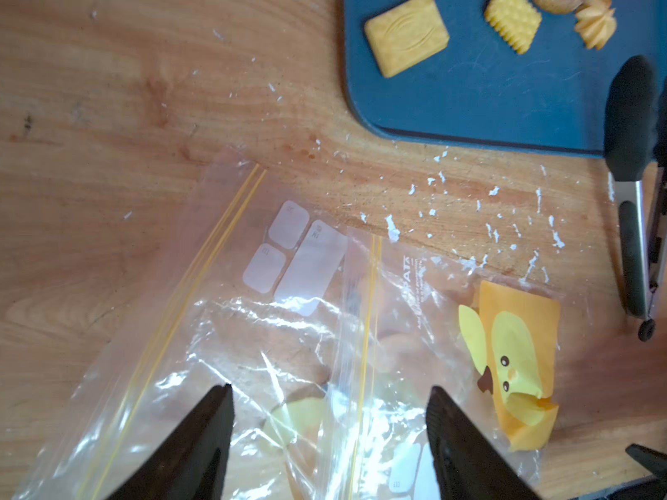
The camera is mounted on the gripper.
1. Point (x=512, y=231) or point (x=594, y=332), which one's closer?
point (x=512, y=231)
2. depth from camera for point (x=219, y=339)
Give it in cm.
16.8
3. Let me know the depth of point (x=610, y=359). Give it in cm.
29.1
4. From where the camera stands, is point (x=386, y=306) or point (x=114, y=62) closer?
point (x=114, y=62)
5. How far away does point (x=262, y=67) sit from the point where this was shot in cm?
16.9
